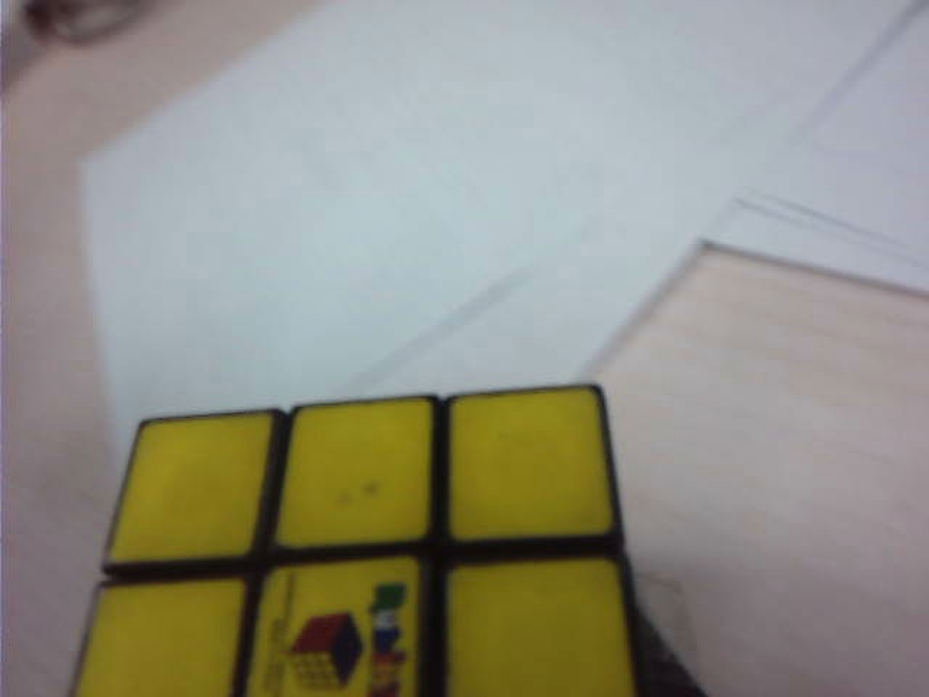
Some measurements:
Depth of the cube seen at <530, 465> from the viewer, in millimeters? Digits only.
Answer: 71
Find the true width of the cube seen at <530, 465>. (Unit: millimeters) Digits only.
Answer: 17
